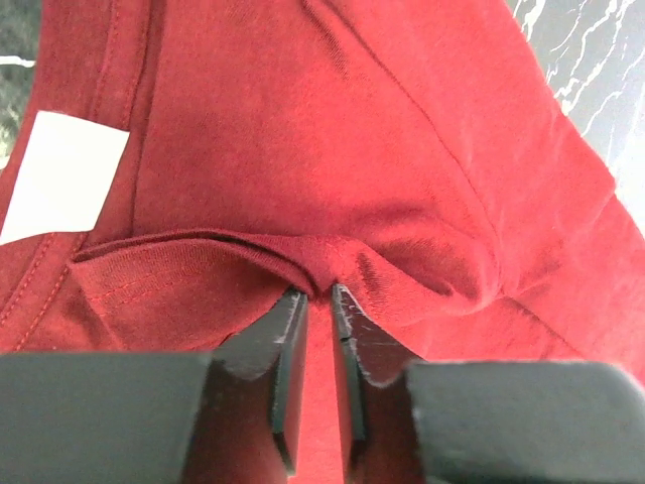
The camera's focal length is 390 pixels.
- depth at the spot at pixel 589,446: 30 millimetres
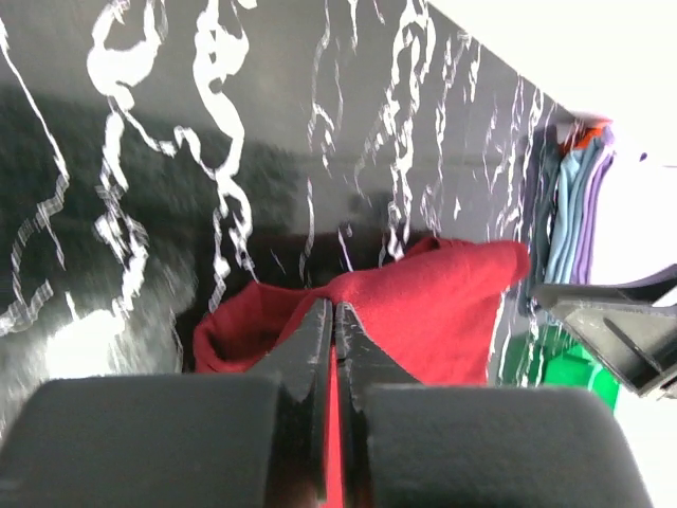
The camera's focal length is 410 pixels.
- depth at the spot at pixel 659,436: 702 millimetres
